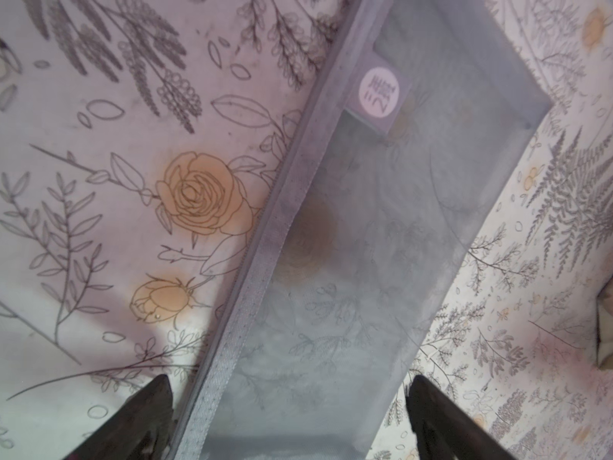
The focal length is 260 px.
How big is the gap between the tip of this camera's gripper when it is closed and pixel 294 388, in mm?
43

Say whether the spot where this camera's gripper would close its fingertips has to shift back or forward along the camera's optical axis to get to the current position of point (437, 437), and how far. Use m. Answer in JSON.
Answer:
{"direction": "back", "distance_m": 0.017}

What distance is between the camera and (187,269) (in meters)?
0.09

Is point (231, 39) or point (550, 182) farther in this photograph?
point (550, 182)

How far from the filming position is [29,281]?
74 mm

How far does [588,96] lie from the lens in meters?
0.17

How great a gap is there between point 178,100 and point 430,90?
4.16 inches

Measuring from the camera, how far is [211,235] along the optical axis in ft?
0.31

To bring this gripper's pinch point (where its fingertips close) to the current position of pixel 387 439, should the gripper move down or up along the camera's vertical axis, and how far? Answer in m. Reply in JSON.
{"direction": "down", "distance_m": 0.084}

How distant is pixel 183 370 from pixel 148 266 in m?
0.04

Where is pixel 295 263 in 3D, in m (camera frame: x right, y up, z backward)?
(-0.005, -0.014, -0.112)

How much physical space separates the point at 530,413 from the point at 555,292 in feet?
0.48

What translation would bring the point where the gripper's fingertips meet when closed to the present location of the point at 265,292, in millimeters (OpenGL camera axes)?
(-13, 28, -16)

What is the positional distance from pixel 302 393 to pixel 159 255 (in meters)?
0.10

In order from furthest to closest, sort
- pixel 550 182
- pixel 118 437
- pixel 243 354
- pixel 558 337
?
pixel 558 337
pixel 550 182
pixel 243 354
pixel 118 437

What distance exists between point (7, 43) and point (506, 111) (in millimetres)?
200

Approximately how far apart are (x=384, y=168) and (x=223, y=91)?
74mm

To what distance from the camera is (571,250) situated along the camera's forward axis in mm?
220

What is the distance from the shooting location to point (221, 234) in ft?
0.31

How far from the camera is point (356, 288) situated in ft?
0.43

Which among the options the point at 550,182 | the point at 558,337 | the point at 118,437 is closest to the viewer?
the point at 118,437

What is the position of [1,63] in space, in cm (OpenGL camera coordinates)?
(-7.7, 3.9, -6.2)

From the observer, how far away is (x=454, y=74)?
124 millimetres

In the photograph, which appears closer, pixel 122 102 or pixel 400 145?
pixel 122 102

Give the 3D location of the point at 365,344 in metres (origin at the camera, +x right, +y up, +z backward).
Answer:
(0.033, -0.060, -0.144)

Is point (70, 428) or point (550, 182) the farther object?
point (550, 182)

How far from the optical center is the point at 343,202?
11.5 cm
